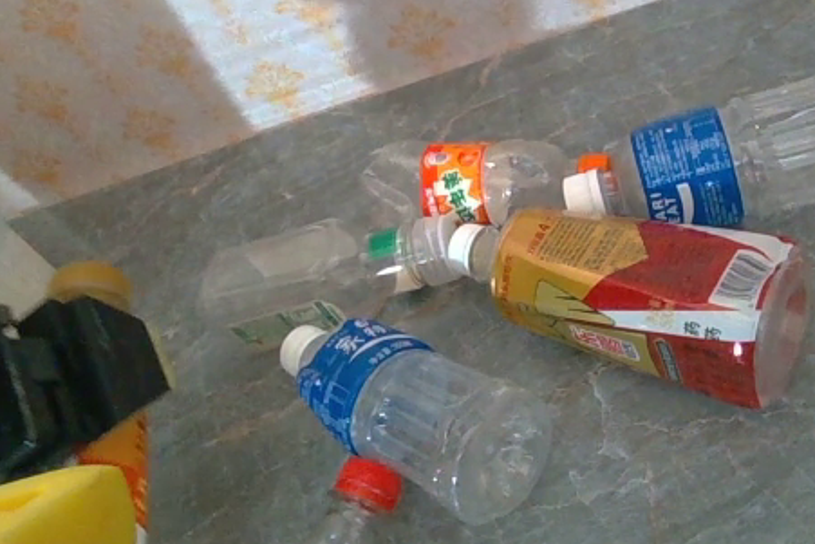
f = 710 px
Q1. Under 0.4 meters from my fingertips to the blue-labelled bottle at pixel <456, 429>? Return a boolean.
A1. True

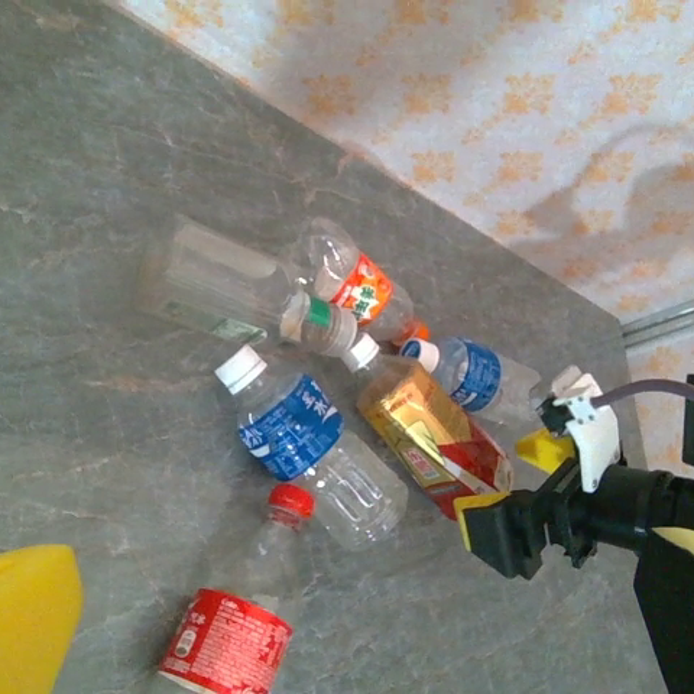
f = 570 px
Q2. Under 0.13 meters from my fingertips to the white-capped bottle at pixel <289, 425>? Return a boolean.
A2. False

